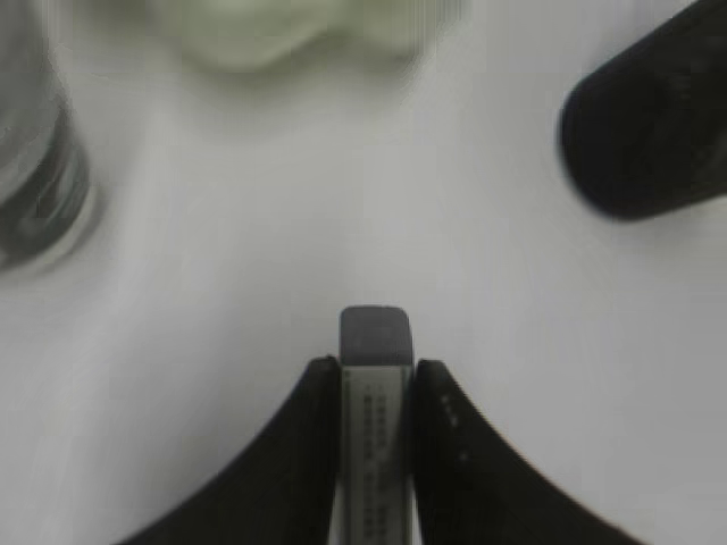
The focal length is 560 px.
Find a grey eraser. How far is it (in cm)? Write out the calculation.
Location: (374, 397)
Opposite edges: (341, 425), (404, 425)
Span in the image = 404 - 341 = 63 px
True span ≈ 1.2 cm
Depth = focal length × true span / span in the image = 560 × 1.2 / 63 = 10.7 cm
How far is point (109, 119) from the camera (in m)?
0.229
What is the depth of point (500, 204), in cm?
28.1
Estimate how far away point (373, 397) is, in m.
0.105
